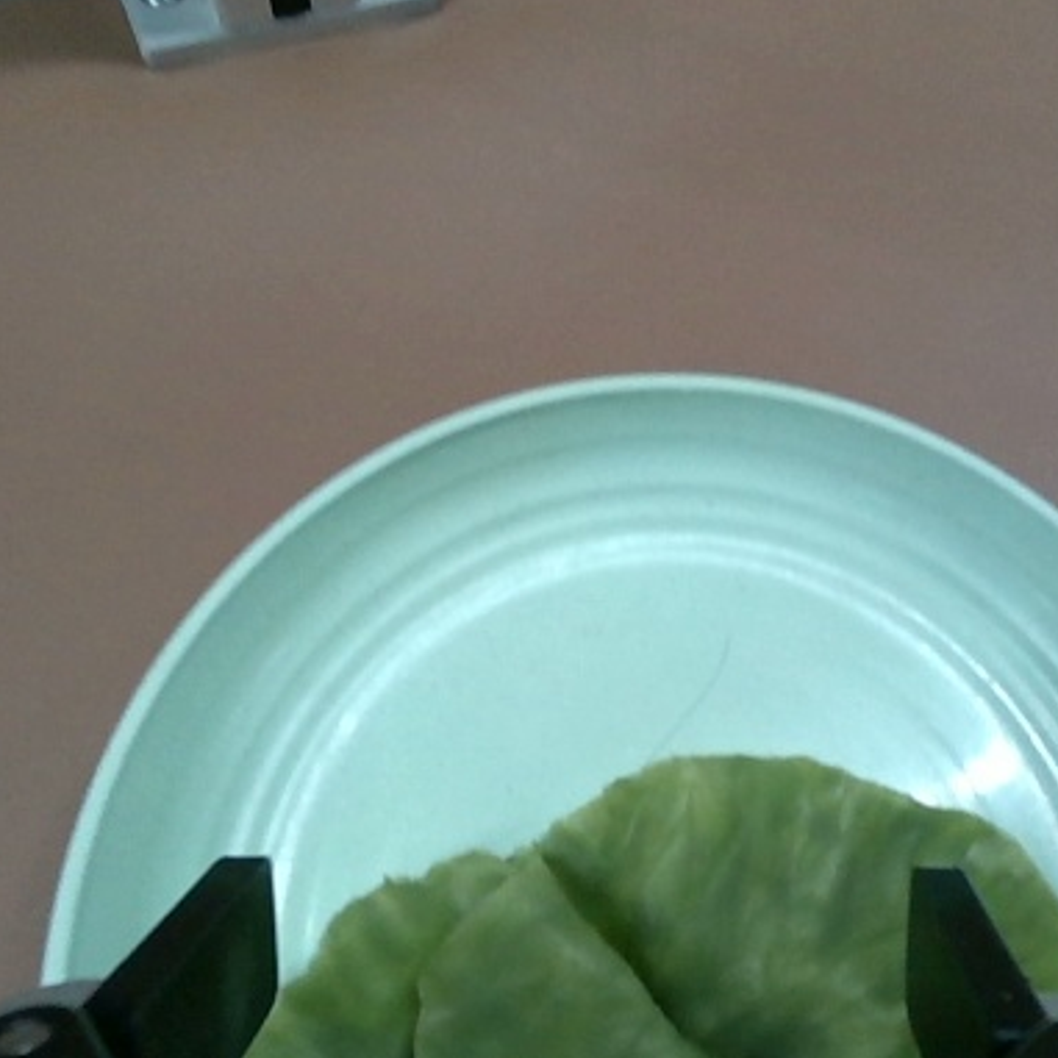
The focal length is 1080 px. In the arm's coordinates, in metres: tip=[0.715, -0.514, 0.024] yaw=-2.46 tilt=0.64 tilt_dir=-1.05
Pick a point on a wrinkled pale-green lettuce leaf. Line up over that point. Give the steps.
Wrinkled pale-green lettuce leaf: at (662, 987)
Spot straight below the gripper: (592, 925)
Offset right in the picture ≈ 0.011 m
Offset up in the picture ≈ -0.009 m
Picture right, in the arm's axes = (cos(yaw), sin(yaw)) = (cos(-2.46), sin(-2.46)) = (-0.777, -0.630)
Picture up, in the arm's axes = (-sin(yaw), cos(yaw)) = (0.630, -0.777)
Move = offset right × picture right + offset up × picture up = 0.011 × (-0.777, -0.630) + (-0.009) × (0.630, -0.777) = (-0.014, 0.000) m
New position = tip + move = (0.715, -0.514) + (-0.014, 0.000) = (0.701, -0.514) m
Length of the move = √((-0.014)² + 0.000²) = 0.014 m
Lined up already (within 0.02 m)? 0.014 < 0.02, so yes
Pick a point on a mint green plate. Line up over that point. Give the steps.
Mint green plate: at (587, 581)
Spot straight below the gripper: (592, 925)
Offset right in the picture ≈ -0.002 m
Offset up in the picture ≈ 0.066 m
Picture right, in the arm's axes = (cos(yaw), sin(yaw)) = (cos(-2.46), sin(-2.46)) = (-0.777, -0.630)
Picture up, in the arm's axes = (-sin(yaw), cos(yaw)) = (0.630, -0.777)
Move = offset right × picture right + offset up × picture up = -0.002 × (-0.777, -0.630) + 0.066 × (0.630, -0.777) = (0.043, -0.050) m
New position = tip + move = (0.715, -0.514) + (0.043, -0.050) = (0.758, -0.564) m
Length of the move = √(0.043² + (-0.050)²) = 0.066 m
Lined up already (within 0.02 m)? 0.066 ≥ 0.02, so no
